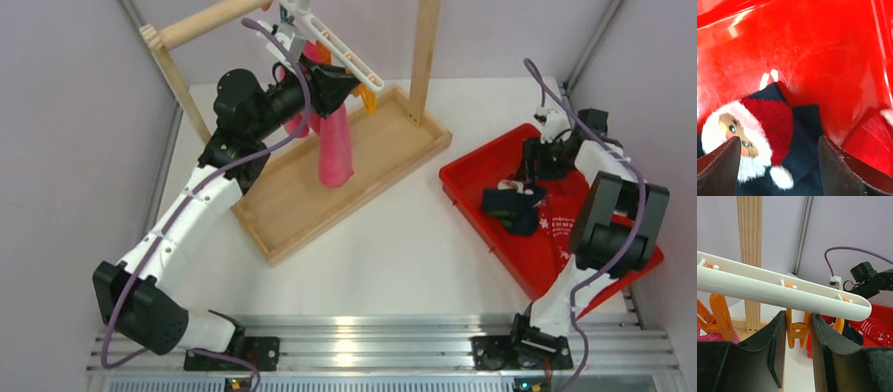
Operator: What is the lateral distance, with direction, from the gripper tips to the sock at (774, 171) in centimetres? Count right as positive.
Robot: -0.4
